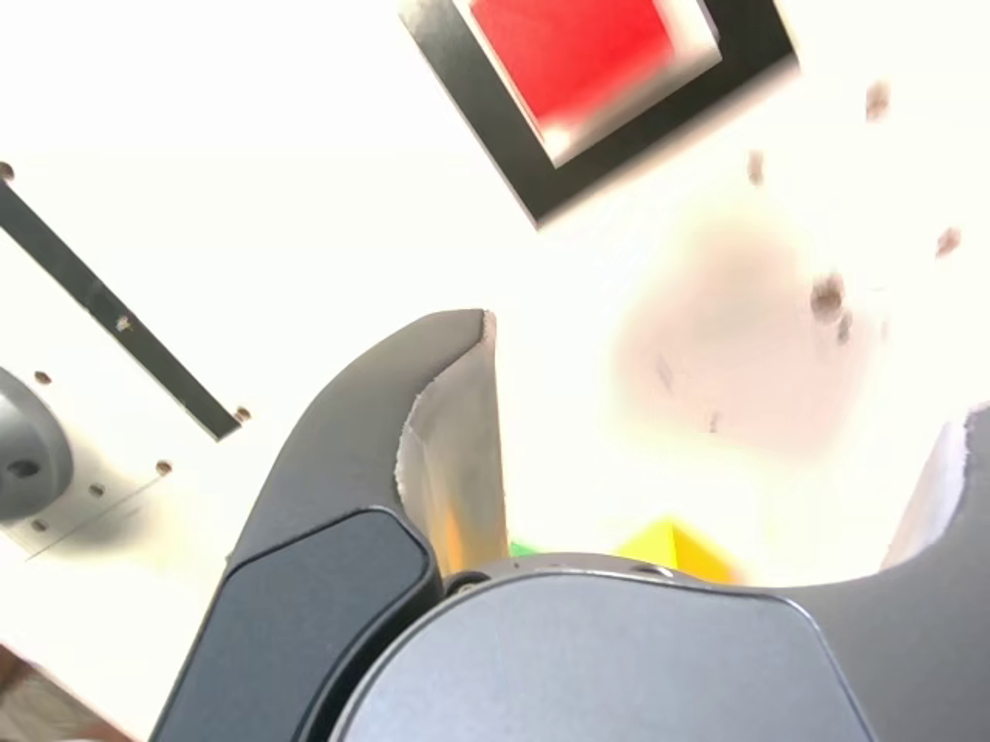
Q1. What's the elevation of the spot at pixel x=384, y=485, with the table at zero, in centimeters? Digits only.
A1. 16

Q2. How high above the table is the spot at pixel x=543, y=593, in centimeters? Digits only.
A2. 18

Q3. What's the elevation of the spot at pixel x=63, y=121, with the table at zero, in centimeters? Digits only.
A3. 0

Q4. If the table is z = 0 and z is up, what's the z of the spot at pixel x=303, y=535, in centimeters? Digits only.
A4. 17

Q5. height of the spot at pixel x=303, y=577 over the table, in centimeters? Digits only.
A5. 18

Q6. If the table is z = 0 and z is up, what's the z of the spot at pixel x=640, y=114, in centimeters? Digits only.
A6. 0

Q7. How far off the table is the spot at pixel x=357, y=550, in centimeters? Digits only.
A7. 17

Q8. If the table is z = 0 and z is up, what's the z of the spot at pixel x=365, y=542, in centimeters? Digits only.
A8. 17

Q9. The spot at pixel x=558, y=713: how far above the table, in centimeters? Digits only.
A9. 19

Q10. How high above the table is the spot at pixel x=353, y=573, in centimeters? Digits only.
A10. 17

